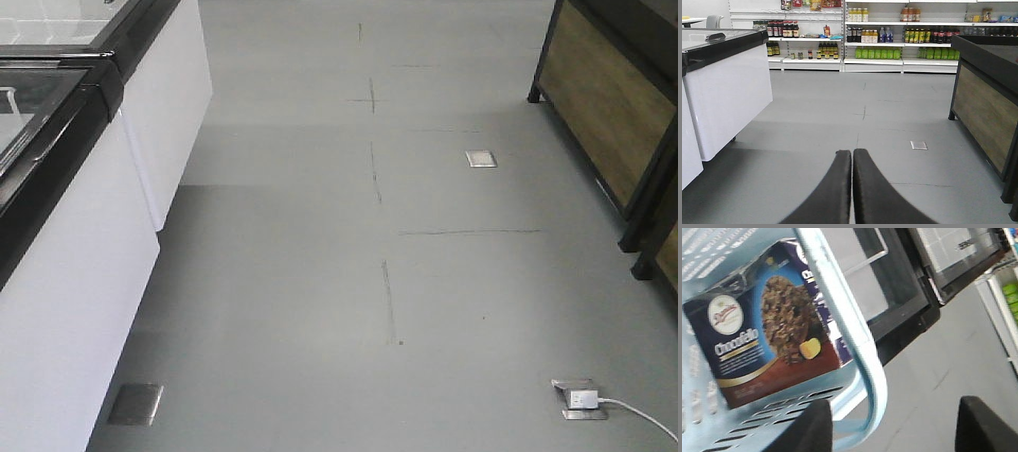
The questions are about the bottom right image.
Operator: Measure how far the cookies located at (x=768, y=329) is from the gripper's fingertips. [inches] Tell me briefly.
Robot: approx 10.2 in
Operator: Please state the horizontal and vertical adjustment that aligns the gripper's axis with the light blue basket located at (x=695, y=235). [inches] Reply in plain English.
Robot: Needs 6.0 in left and 1.2 in up to point at the light blue basket located at (x=695, y=235).
Operator: How far in front of the end effector tip, along its axis, is the light blue basket located at (x=695, y=235) in inches? Tell me briefly.
Robot: Around 7.9 in forward.
